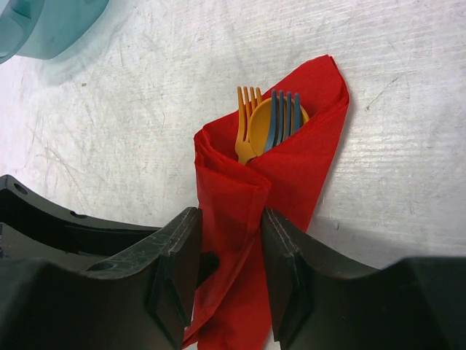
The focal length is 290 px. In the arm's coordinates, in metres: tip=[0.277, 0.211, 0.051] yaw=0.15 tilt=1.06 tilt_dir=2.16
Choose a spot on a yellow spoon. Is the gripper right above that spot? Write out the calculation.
Yellow spoon: at (259, 122)
Going straight down, the gripper lands at: (231, 209)
Offset right in the picture ≈ -0.001 m
Offset up in the picture ≈ 0.053 m
Picture right, in the arm's axes = (cos(yaw), sin(yaw)) = (cos(0.15), sin(0.15)) = (0.989, 0.149)
Picture up, in the arm's axes = (-sin(yaw), cos(yaw)) = (-0.149, 0.989)
Move = offset right * picture right + offset up * picture up = -0.001 * (0.989, 0.149) + 0.053 * (-0.149, 0.989) = (-0.009, 0.052) m
New position = tip + move = (0.277, 0.211) + (-0.009, 0.052) = (0.268, 0.263) m
Distance to move = sqrt((-0.009)^2 + 0.052^2) = 0.053 m
Lined up (within 0.02 m)? 0.053 >= 0.02, so no
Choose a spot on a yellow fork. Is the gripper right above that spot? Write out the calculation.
Yellow fork: at (243, 149)
Going straight down, the gripper lands at: (231, 209)
Offset right in the picture ≈ -0.015 m (measured in the arm's xy plane; from this camera angle, the point appears right of the landing spot)
Offset up in the picture ≈ 0.037 m
Picture right, in the arm's axes = (cos(yaw), sin(yaw)) = (cos(0.15), sin(0.15)) = (0.989, 0.149)
Picture up, in the arm's axes = (-sin(yaw), cos(yaw)) = (-0.149, 0.989)
Move = offset right * picture right + offset up * picture up = -0.015 * (0.989, 0.149) + 0.037 * (-0.149, 0.989) = (-0.020, 0.034) m
New position = tip + move = (0.277, 0.211) + (-0.020, 0.034) = (0.257, 0.245) m
Distance to move = sqrt((-0.020)^2 + 0.034^2) = 0.039 m
Lined up (within 0.02 m)? 0.039 >= 0.02, so no
